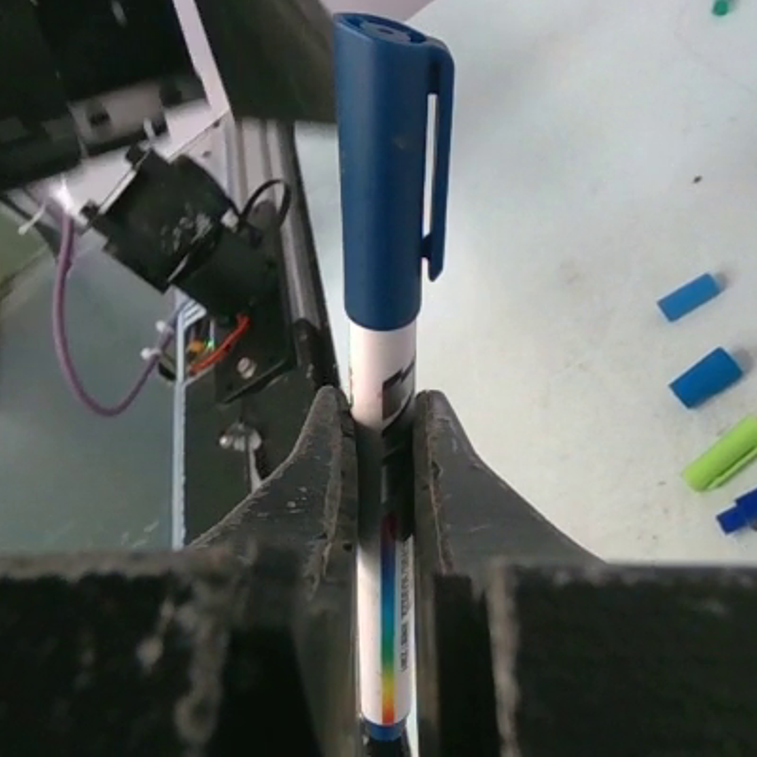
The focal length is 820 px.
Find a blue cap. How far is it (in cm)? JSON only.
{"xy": [394, 65], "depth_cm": 9.4}
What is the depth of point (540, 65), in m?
0.608
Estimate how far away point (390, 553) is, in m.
0.130
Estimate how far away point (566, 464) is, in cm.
41.1
